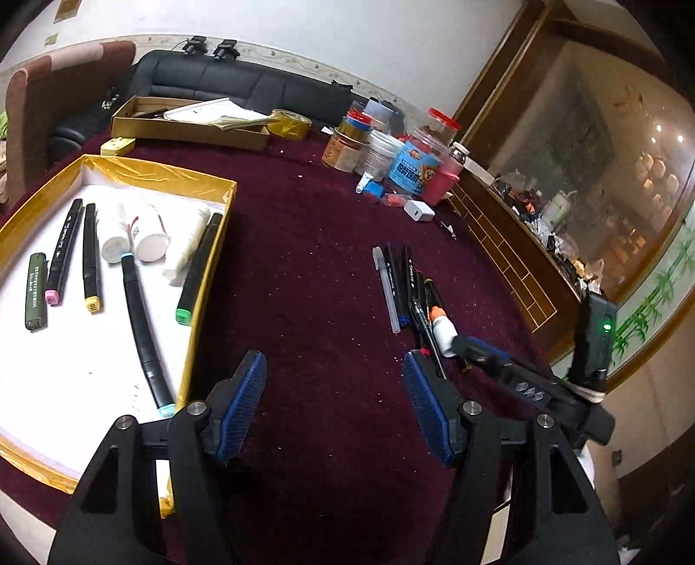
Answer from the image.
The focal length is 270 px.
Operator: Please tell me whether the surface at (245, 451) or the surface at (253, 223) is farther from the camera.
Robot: surface at (253, 223)
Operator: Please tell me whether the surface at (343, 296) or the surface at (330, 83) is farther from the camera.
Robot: surface at (330, 83)
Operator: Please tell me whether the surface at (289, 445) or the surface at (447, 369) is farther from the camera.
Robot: surface at (447, 369)
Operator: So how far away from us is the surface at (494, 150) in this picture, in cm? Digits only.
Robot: 131.3
